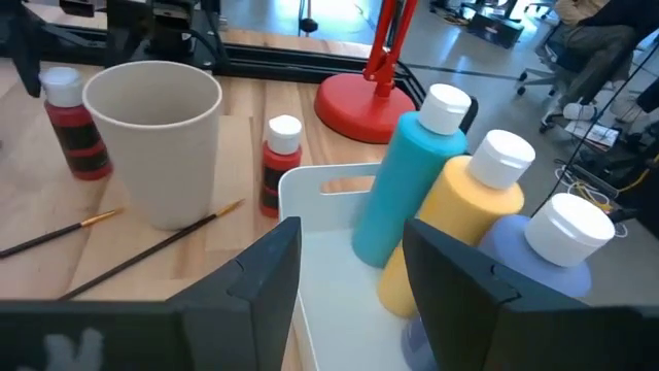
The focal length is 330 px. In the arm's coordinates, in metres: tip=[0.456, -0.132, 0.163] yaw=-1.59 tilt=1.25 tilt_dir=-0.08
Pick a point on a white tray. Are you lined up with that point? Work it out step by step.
White tray: pixel (330, 222)
Going straight down, the gripper lands: below the picture
Gap right in the picture ≈ 0.020 m
Gap up in the picture ≈ 0.148 m
Picture right, in the arm's axes = (cos(yaw), sin(yaw)) = (cos(-1.59), sin(-1.59)) = (-0.019, -1.000)
Picture up, in the arm's axes = (-sin(yaw), cos(yaw)) = (1.000, -0.019)
Move = gap right * picture right + gap up * picture up = 0.020 * (-0.019, -1.000) + 0.148 * (1.000, -0.019) = (0.148, -0.023) m
New position = tip + move = (0.456, -0.132) + (0.148, -0.023) = (0.604, -0.155) m
Length of the move = sqrt(0.148^2 + (-0.023)^2) = 0.150 m
Lined up (within 0.02 m)? 0.150 >= 0.02, so no
